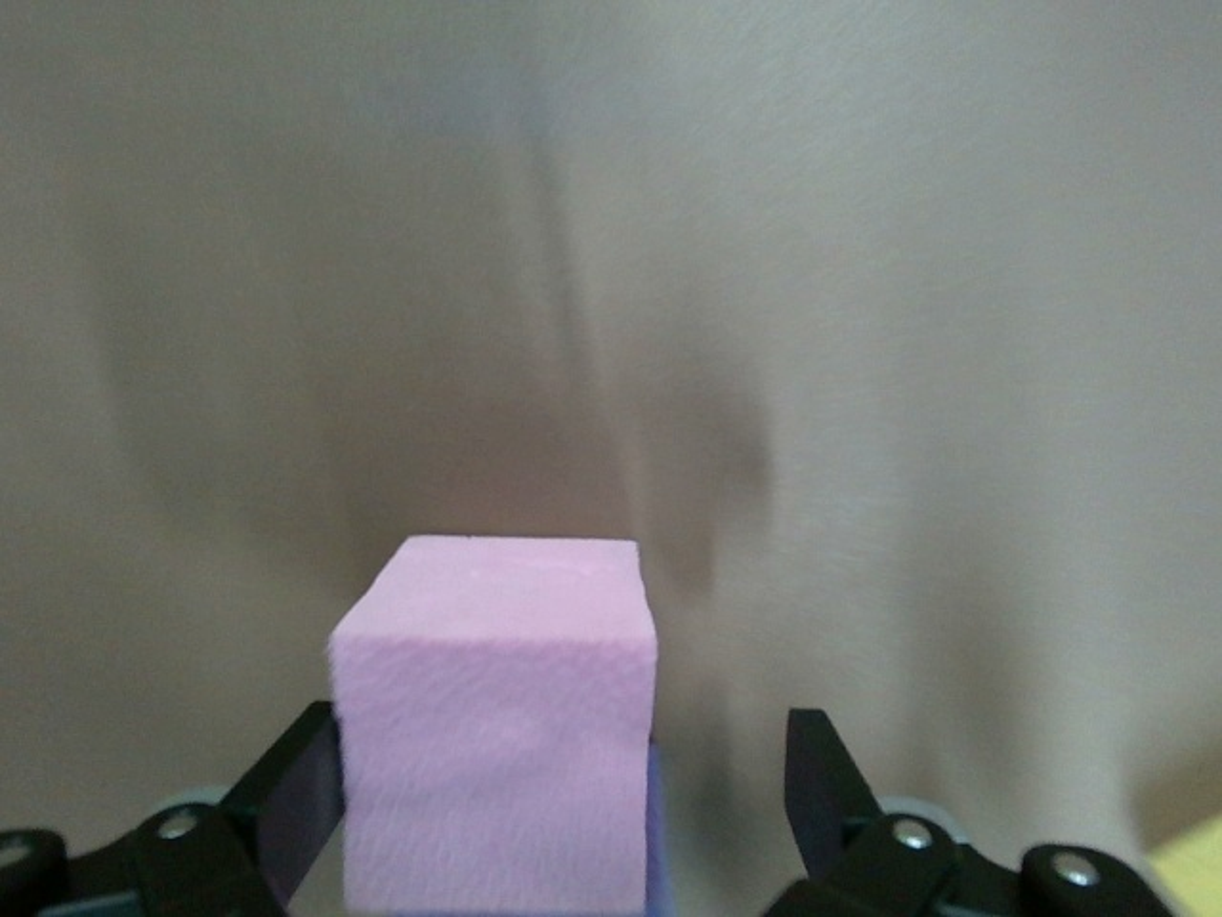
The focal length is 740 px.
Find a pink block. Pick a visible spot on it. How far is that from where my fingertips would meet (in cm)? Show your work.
Where the fingertips would meet: at (570, 746), depth ≈ 16.4 cm
Pink block: at (493, 660), depth ≈ 13.6 cm
Forward = object depth - fingertip depth = 13.6 - 16.4 = -2.8 cm
Right of the fingertips ≈ -1.2 cm
Down from the fingertips ≈ -2.7 cm
Distance = √(forward² + right² + down²) = √((-2.8)² + (-1.2)² + (-2.7)²) = 4.1 cm
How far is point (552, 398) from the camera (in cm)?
18.5
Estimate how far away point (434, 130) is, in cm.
17.3
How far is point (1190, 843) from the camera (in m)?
0.207
